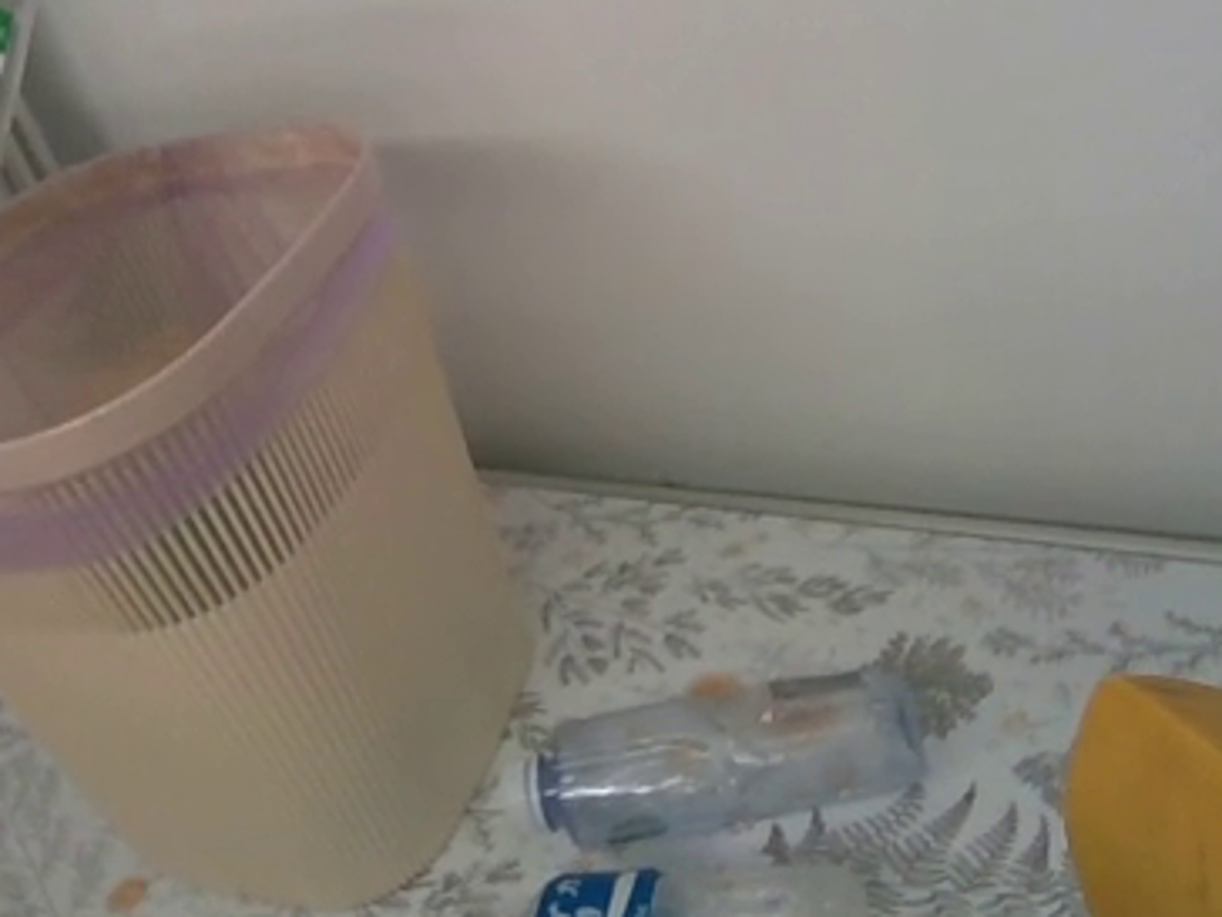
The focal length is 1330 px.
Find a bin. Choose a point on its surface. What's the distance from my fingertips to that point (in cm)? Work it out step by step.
Where the fingertips would meet: at (478, 748), depth ~ 9.4 cm
Bin: at (216, 576), depth ~ 50.7 cm
Ahead = object depth - fingertip depth = 50.7 - 9.4 = 41.3 cm
Right of the fingertips ~ -9.8 cm
Down from the fingertips ~ 8.5 cm
Straight-line distance = sqrt(ahead**2 + right**2 + down**2) = sqrt(41.3**2 + (-9.8)**2 + 8.5**2) = 43.3 cm
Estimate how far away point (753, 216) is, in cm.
70.9
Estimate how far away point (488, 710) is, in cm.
63.9
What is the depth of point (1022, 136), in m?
0.607
